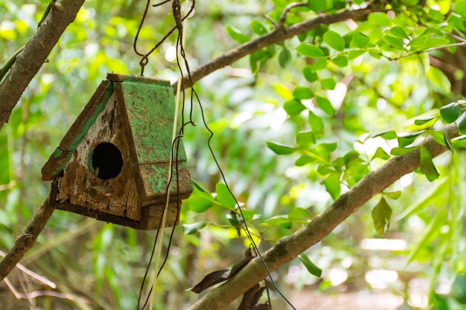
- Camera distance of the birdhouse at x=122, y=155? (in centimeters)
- 97.2 cm
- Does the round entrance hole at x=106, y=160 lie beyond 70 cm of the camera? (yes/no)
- yes
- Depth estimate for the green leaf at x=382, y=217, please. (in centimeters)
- 105.7 cm
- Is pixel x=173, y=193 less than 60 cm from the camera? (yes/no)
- no
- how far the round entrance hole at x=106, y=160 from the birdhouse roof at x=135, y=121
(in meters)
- 0.147 m
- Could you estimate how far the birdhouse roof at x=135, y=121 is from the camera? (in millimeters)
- 953 mm
